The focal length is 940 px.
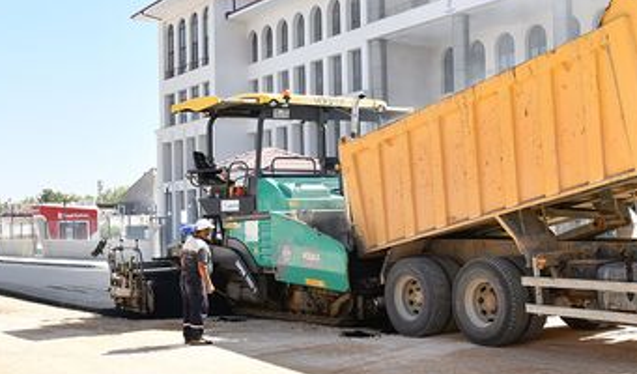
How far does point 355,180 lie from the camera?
37.5ft

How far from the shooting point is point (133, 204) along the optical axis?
55.9 metres

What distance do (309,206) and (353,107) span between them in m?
1.39

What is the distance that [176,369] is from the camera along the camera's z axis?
905 cm

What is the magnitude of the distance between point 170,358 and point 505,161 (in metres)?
3.98

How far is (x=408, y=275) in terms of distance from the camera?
1074cm

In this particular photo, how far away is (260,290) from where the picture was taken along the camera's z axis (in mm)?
12546

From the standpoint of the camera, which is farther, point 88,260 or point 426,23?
point 88,260

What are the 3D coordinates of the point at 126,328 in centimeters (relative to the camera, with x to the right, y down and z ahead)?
(-253, 187, 1264)

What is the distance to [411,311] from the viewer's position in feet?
35.2

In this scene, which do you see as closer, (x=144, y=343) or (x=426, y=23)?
(x=144, y=343)

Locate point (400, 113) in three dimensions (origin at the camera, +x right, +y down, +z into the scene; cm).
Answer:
(109, -97, 1239)

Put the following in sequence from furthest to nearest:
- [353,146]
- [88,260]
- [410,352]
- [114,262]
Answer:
[88,260] → [114,262] → [353,146] → [410,352]

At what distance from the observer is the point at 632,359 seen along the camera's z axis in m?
8.75

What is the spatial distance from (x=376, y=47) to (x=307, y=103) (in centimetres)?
2029

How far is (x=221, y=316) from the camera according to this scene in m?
13.4

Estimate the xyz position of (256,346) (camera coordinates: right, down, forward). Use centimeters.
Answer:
(-67, 175, 1033)

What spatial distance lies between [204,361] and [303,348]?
1.13 meters

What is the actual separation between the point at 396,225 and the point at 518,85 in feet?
7.89

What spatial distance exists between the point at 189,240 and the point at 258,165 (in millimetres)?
1522

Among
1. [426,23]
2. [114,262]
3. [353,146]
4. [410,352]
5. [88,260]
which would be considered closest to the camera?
[410,352]

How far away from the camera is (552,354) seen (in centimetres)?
921

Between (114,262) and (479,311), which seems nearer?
(479,311)
